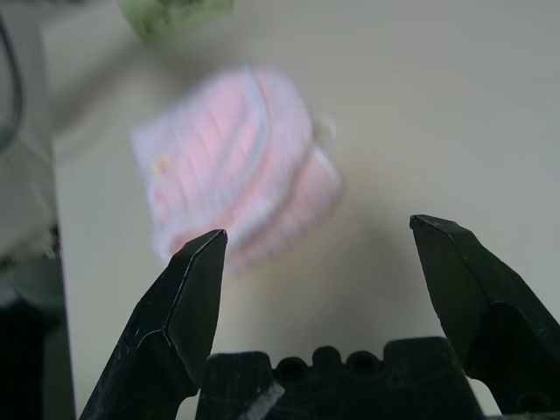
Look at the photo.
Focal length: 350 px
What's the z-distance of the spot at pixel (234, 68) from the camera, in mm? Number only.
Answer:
363
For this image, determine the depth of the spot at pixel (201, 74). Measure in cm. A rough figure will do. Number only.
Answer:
37
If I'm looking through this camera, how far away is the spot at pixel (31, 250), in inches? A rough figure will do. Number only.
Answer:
18
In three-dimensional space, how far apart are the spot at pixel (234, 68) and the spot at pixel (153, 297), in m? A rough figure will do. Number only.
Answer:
0.33
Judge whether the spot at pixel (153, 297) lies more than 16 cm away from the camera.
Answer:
no
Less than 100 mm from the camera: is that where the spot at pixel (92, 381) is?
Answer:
no
